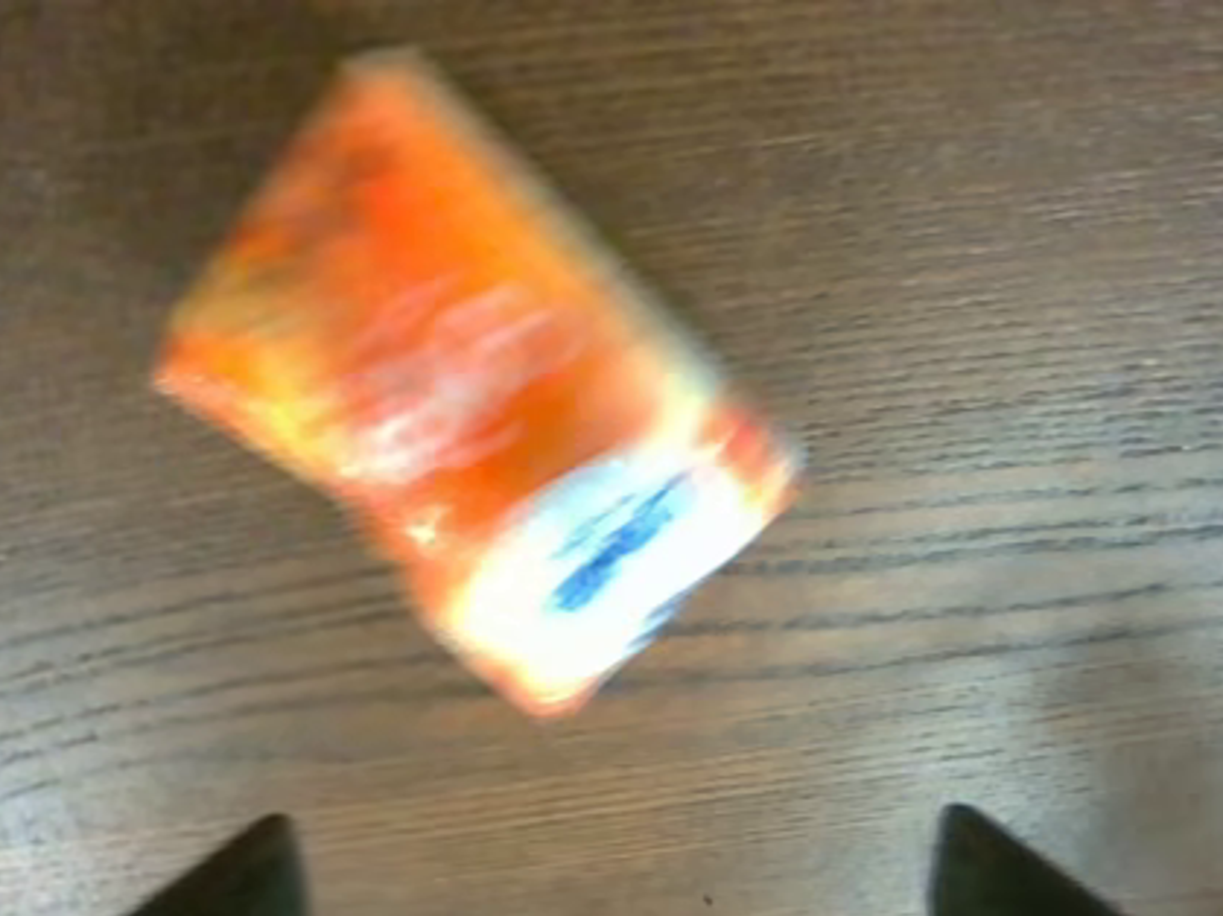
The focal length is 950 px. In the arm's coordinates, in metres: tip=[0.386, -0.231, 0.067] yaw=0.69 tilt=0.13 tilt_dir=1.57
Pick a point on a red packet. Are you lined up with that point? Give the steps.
Red packet: pixel (424, 345)
Going straight down, the gripper lands at: (594, 657)
Offset right in the image ≈ -0.021 m
Offset up in the image ≈ 0.045 m
Image right, in the arm's axes = (cos(yaw), sin(yaw)) = (cos(0.69), sin(0.69)) = (0.771, 0.637)
Image up, in the arm's axes = (-sin(yaw), cos(yaw)) = (-0.637, 0.771)
Move = offset right × image right + offset up × image up = -0.021 × (0.771, 0.637) + 0.045 × (-0.637, 0.771) = (-0.045, 0.021) m
Goal = tip + move = (0.386, -0.231) + (-0.045, 0.021) = (0.341, -0.210) m
Length of the move = √((-0.045)² + 0.021²) = 0.050 m
Lined up (within 0.02 m)? 0.050 ≥ 0.02, so no
